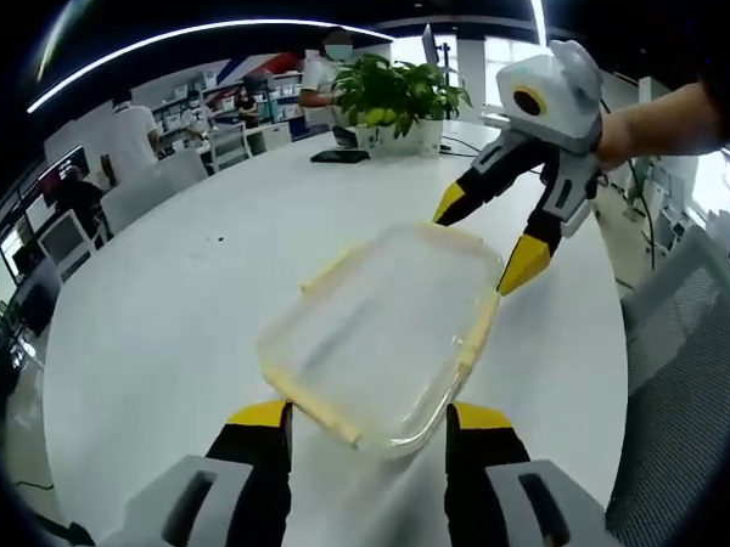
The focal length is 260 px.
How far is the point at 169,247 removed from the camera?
397mm

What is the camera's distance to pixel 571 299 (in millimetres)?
231

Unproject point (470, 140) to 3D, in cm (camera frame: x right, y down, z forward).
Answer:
(43.2, -56.0, 90.7)

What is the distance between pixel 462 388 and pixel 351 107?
76.6 centimetres

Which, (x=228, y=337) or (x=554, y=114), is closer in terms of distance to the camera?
(x=554, y=114)

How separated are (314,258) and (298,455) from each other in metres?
0.228

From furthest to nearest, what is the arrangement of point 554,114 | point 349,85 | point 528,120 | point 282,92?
point 282,92, point 349,85, point 528,120, point 554,114

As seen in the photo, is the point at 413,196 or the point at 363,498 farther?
the point at 413,196

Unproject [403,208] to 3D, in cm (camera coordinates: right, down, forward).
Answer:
(6.2, -10.6, 40.8)

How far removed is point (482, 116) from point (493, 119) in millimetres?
159

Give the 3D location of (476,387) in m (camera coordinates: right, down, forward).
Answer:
(0.087, 0.088, 0.174)

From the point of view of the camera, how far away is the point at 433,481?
0.122 meters

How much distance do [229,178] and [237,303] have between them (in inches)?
25.27

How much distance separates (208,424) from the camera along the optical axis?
155 mm

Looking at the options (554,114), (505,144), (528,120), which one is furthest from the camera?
(505,144)

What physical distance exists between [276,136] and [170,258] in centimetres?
321.1

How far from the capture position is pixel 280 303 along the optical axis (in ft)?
0.854

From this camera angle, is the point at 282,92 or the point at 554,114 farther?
the point at 282,92

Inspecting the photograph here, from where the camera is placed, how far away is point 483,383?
0.574ft

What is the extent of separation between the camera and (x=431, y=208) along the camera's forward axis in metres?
0.405

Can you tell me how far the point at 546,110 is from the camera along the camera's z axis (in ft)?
0.373

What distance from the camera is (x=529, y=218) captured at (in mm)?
151

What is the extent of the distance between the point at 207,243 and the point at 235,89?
576.1cm
